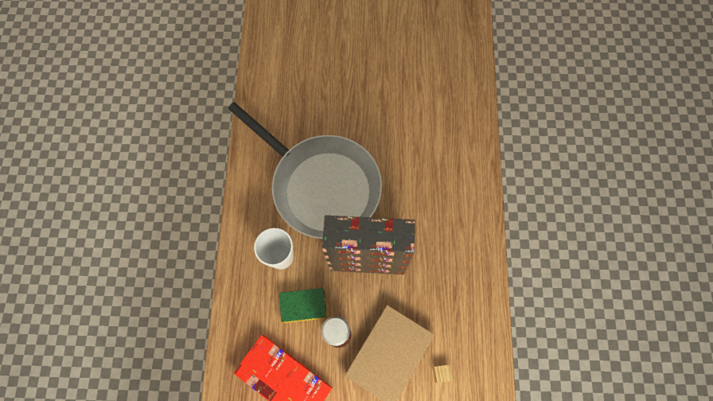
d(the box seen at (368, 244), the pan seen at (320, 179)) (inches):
12.8
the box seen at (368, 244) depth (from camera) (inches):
35.0
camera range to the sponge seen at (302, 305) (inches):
41.7
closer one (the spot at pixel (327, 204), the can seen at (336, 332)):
can seen at (336, 332)
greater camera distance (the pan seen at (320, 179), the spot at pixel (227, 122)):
spot at pixel (227, 122)
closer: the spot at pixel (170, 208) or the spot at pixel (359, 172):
spot at pixel (359, 172)
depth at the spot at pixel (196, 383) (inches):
67.2
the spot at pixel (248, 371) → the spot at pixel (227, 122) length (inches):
47.5
